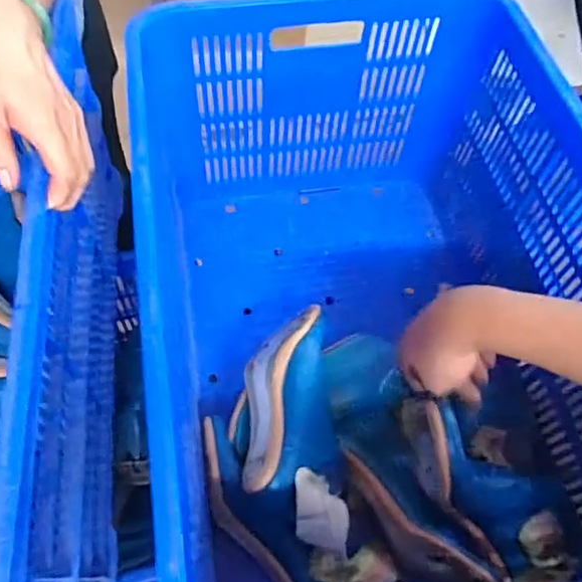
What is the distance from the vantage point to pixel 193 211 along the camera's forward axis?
2.719 ft

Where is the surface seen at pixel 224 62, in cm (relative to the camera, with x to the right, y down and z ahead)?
(-8.0, -26.8, 65.7)

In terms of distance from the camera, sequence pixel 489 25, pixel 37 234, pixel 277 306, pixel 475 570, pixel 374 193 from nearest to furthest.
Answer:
pixel 37 234
pixel 475 570
pixel 489 25
pixel 277 306
pixel 374 193

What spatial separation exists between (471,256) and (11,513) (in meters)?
0.631

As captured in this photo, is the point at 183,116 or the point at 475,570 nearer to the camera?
the point at 475,570

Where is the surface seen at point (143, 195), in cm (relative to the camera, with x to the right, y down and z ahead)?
(-12.3, -7.9, 45.9)

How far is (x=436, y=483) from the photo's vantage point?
541mm

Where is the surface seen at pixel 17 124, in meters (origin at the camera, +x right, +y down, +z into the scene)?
(-0.194, -0.118, 0.388)

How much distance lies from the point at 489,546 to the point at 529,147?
0.414 m

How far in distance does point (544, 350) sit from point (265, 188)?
0.534 meters

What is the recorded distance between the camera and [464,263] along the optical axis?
78.6cm

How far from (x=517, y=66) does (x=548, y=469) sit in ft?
1.440

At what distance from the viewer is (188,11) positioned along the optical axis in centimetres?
59.8

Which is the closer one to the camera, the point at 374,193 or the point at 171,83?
the point at 171,83

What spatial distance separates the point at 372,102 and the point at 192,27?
258 millimetres

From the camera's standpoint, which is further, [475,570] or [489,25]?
[489,25]

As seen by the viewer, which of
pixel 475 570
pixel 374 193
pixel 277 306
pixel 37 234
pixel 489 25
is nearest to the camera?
pixel 37 234

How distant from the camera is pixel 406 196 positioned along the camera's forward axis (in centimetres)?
86.3

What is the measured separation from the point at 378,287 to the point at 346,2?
36.4 cm

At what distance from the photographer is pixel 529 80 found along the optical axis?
60.0 centimetres

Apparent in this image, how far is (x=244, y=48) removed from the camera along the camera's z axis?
0.647 m

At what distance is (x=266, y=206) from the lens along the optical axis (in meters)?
0.851

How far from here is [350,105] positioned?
2.456 ft
